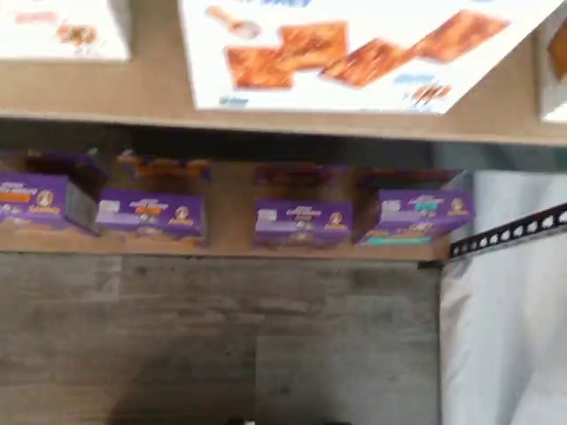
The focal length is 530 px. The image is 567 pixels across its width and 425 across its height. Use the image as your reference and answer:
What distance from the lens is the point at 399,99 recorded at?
284 millimetres

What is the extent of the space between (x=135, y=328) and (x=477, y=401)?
0.63 meters

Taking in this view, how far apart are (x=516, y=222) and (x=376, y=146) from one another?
19.28 inches

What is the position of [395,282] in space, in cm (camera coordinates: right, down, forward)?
(20.2, 11.7, 103.4)

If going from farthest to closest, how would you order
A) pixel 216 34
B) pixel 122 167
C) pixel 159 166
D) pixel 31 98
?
pixel 122 167 > pixel 159 166 > pixel 31 98 > pixel 216 34

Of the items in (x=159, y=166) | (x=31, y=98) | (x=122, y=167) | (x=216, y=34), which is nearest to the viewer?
(x=216, y=34)

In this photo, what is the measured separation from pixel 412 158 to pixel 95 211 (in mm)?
665

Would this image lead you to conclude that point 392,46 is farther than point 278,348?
No

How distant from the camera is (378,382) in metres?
1.00

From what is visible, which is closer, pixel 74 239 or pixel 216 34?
pixel 216 34

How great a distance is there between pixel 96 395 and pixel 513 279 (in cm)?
77.3

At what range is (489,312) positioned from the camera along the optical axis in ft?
3.17

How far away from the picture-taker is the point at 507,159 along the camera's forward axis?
13.73 inches

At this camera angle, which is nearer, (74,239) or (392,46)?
(392,46)

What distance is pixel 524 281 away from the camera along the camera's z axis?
97.2cm

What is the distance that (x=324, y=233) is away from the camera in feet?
2.52

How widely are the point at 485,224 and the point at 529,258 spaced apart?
0.317ft

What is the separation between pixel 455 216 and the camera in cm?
77.9

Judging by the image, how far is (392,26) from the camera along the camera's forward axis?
0.21 metres

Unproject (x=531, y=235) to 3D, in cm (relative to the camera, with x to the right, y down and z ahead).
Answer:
(31.0, 1.7, 69.5)

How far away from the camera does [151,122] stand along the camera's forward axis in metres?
0.29

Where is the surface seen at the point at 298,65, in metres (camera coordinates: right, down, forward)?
(0.003, -0.071, 0.242)

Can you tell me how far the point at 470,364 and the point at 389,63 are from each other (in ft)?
2.73
